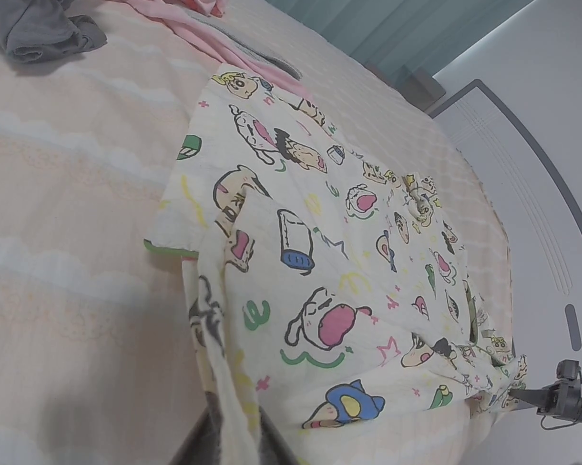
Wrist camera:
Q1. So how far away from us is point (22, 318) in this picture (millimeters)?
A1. 56 mm.

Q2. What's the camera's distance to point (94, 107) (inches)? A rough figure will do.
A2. 5 in.

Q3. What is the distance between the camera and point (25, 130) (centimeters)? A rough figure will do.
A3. 9 cm.

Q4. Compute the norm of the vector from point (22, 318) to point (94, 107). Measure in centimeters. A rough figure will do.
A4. 14 cm.

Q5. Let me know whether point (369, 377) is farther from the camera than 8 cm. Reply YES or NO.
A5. YES.

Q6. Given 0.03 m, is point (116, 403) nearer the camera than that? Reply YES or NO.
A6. NO.

